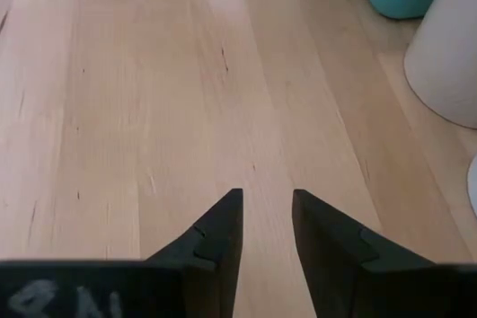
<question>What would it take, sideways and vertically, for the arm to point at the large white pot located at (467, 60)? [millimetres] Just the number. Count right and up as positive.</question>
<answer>(+128, +48)</answer>
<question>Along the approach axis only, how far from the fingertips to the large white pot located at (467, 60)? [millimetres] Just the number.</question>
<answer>91</answer>
